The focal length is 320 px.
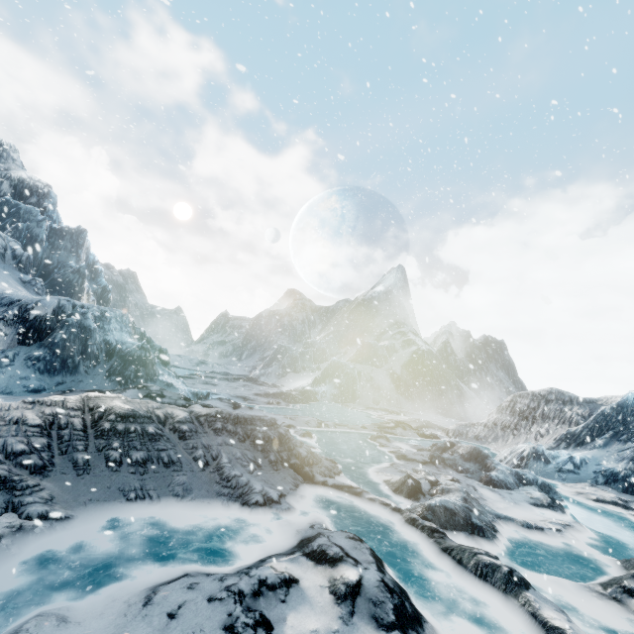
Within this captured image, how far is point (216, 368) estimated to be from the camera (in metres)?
72.9

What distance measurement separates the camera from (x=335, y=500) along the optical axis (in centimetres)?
861

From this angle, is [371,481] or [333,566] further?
[371,481]

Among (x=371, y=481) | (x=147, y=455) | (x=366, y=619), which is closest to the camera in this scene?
(x=366, y=619)

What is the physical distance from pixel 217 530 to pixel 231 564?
1048mm

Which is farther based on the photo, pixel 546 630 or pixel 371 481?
pixel 371 481

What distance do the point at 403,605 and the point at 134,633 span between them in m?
3.33

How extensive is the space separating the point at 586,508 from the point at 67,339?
83.7ft

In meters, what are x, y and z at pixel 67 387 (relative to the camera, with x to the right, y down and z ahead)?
(-12.83, 3.65, 16.33)

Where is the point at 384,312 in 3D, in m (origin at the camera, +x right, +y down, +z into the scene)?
(15.20, -1.00, 71.00)

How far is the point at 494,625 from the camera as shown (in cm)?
493

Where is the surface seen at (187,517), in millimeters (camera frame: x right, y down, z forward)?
(-2590, 4019, 6352)

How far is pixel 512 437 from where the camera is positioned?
24.0 m

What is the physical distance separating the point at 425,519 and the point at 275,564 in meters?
4.36

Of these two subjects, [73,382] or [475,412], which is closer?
[73,382]

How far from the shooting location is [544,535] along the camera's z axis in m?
8.30

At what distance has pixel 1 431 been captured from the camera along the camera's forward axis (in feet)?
21.1

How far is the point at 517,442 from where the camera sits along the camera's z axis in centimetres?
2327

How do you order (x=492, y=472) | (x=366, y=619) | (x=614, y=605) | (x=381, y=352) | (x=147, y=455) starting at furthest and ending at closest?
(x=381, y=352), (x=492, y=472), (x=147, y=455), (x=614, y=605), (x=366, y=619)

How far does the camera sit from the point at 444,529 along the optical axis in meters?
7.47

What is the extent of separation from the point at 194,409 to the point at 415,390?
41721 millimetres

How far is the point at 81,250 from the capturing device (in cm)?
3434

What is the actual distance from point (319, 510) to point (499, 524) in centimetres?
495
